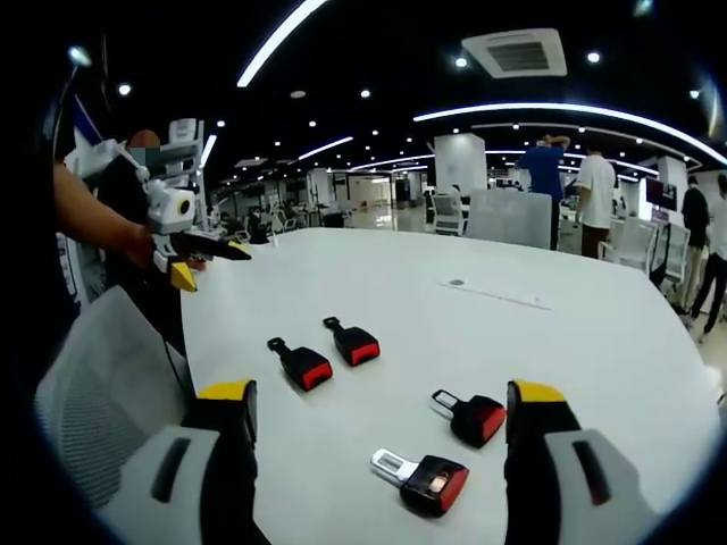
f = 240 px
how far away is the spot at [411, 409] from the camera in this shot
Report lengths in centimeters. Leave out the unit.

25

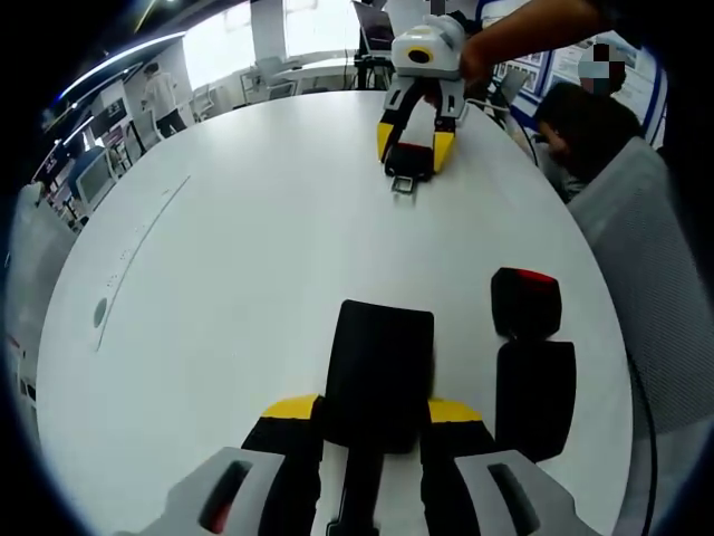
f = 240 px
how far away is the spot at [468, 267] from the camera in this shot
Report lengths in centimeters. Leave out the unit.

17

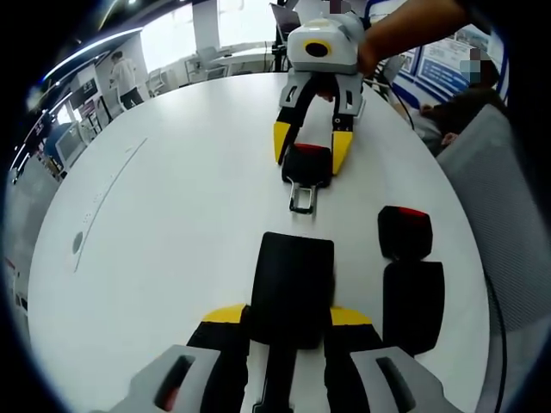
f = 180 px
how far away is the spot at [361, 288] from the camera in this shot
Report lengths in centimeters. Leave out the unit.

13

